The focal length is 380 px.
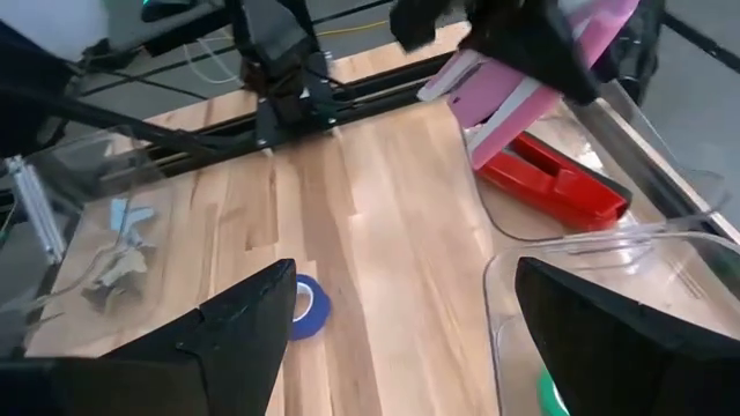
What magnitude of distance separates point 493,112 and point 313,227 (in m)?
0.28

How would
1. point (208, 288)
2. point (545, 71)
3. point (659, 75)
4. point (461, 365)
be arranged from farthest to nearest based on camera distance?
point (659, 75) → point (208, 288) → point (461, 365) → point (545, 71)

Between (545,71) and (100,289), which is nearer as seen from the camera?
(545,71)

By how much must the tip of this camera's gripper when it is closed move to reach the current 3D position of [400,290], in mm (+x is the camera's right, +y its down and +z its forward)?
(14, 66, 276)

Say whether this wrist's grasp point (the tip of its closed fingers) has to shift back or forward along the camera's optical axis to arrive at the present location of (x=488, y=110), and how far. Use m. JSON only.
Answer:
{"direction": "forward", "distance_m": 0.120}

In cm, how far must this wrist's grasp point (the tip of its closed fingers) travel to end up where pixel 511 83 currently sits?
13.8

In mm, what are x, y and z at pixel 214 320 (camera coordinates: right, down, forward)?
(-30, 21, 69)

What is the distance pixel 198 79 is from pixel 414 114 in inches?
93.89

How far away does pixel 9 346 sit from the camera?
0.44 meters

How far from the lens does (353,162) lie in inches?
20.22

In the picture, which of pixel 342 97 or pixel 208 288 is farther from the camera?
pixel 342 97

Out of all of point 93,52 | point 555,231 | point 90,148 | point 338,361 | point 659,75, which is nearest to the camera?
point 338,361

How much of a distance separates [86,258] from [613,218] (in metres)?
0.65

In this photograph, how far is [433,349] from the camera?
343 mm

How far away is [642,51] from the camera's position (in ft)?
4.24

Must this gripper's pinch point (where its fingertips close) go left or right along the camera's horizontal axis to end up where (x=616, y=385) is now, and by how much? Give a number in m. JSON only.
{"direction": "right", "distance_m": 0.034}

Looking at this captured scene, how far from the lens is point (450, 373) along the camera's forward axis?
0.33m

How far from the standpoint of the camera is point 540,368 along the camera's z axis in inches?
12.43

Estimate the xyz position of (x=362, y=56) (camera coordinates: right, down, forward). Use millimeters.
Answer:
(-26, -273, 672)

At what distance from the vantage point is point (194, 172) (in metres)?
0.57

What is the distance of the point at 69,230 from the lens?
543 mm

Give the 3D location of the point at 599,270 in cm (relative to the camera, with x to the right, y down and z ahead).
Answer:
(21.1, 6.0, 35.4)

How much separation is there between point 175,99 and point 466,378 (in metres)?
2.59

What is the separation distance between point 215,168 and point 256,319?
543mm

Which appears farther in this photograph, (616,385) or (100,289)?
(100,289)

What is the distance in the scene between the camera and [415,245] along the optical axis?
1.356 ft

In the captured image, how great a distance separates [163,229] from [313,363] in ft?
0.99
